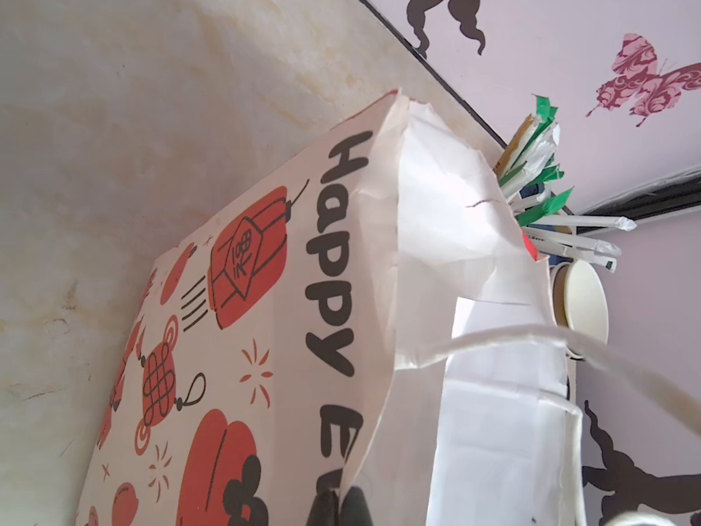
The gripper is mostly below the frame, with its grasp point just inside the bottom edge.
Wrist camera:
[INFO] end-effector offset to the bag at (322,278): Left 0.3 cm, then up 3.9 cm, then forward 4.7 cm
